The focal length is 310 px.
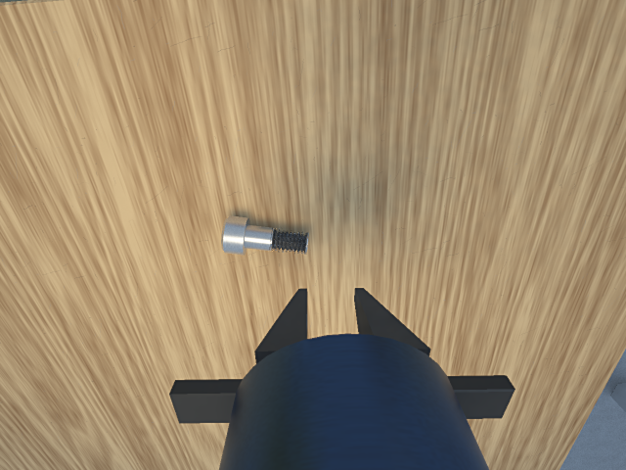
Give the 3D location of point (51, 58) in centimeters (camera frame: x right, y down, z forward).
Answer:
(-17.7, -12.0, 21.2)

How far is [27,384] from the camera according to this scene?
0.366m

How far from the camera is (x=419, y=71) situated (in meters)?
0.217

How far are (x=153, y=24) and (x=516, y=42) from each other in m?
0.240

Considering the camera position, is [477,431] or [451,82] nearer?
[451,82]

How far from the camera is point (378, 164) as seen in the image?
247 mm

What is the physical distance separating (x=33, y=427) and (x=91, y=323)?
0.220 metres

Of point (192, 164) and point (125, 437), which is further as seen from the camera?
point (125, 437)

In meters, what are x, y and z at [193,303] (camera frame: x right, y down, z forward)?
(-0.119, 0.067, 0.310)

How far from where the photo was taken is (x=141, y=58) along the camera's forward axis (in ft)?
0.698

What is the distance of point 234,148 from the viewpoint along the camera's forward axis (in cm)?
24.1

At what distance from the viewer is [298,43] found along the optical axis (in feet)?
0.685

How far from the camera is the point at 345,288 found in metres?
0.302

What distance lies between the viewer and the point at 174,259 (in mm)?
287

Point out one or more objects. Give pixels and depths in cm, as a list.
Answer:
- bolt [258,238]: 25.0 cm

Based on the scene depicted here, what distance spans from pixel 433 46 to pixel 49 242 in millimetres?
349

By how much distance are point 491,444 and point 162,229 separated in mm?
494

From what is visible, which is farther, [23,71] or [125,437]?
[125,437]
